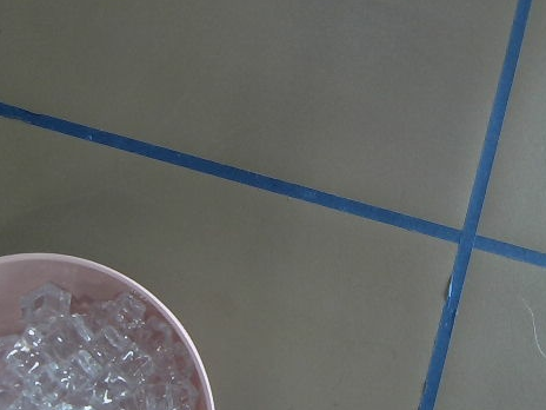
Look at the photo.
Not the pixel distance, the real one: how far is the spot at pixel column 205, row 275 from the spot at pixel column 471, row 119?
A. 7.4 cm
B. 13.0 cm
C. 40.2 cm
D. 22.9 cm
D. 22.9 cm
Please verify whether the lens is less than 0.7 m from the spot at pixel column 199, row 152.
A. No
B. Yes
B. Yes
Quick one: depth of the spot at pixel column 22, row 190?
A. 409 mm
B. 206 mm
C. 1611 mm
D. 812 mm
A. 409 mm
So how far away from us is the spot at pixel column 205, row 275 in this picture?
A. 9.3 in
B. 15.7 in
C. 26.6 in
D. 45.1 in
B. 15.7 in
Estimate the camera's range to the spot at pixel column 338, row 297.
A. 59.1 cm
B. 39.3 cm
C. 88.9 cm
B. 39.3 cm
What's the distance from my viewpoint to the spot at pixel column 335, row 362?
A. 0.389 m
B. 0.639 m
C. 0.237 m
A. 0.389 m
